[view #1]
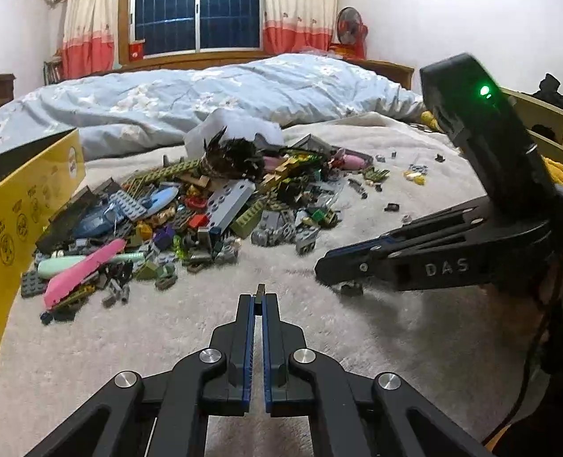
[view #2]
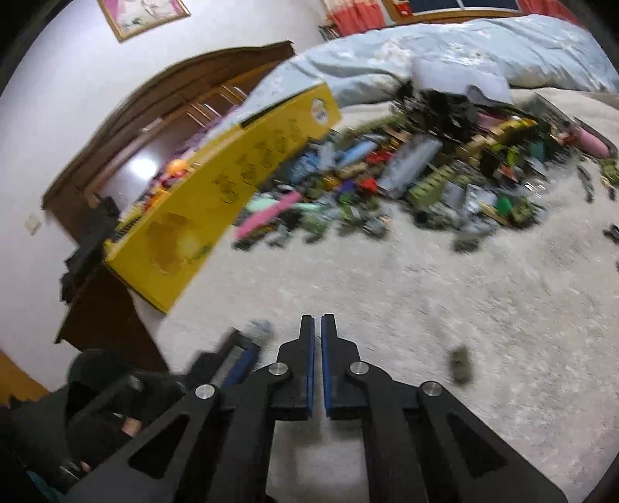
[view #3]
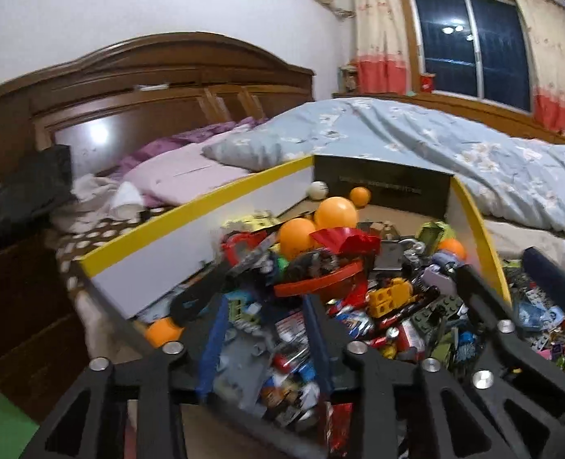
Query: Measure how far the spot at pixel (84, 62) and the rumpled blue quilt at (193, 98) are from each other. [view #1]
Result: 81.9in
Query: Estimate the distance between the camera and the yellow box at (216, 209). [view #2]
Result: 10.2in
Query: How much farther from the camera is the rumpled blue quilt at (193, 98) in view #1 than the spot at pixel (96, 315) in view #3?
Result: 14.2in
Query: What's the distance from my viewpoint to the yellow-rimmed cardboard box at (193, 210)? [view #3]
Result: 11.4in
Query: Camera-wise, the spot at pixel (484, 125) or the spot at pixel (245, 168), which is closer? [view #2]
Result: the spot at pixel (484, 125)
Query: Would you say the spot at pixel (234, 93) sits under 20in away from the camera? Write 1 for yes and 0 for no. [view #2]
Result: 0
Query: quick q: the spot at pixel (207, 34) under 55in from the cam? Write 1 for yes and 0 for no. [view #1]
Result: 0
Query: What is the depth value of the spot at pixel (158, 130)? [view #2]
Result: 35.0in
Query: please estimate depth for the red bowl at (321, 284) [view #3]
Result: 6.3in
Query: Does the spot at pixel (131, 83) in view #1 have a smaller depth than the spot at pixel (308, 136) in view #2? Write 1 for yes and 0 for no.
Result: 0
